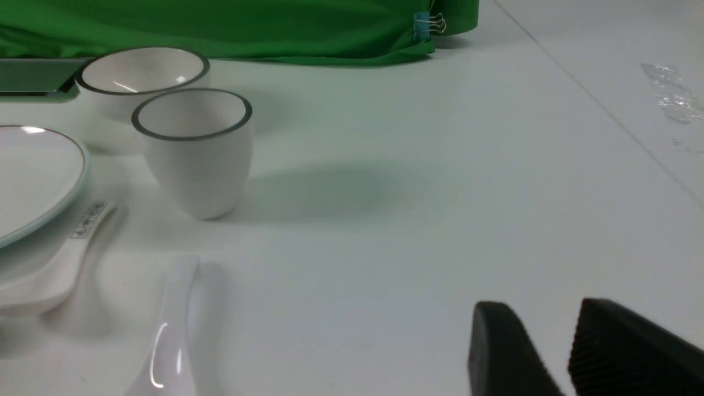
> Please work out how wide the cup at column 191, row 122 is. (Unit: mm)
72
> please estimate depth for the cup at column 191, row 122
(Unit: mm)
374
